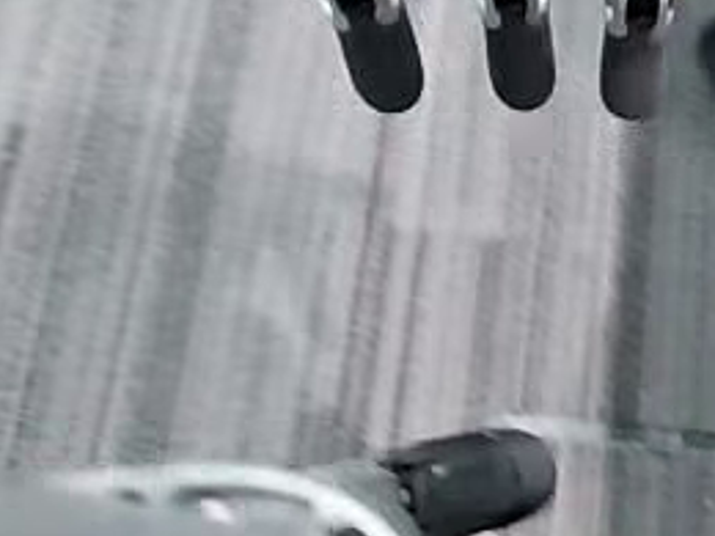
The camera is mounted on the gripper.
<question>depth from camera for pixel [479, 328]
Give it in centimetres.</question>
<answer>55.3 centimetres</answer>
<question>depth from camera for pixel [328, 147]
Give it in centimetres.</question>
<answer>57.6 centimetres</answer>
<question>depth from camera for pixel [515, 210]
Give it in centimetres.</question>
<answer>56.4 centimetres</answer>
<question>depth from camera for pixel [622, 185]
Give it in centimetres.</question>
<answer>56.2 centimetres</answer>
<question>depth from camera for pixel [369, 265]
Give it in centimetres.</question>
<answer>56.4 centimetres</answer>
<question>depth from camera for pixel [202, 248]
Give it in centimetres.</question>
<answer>57.1 centimetres</answer>
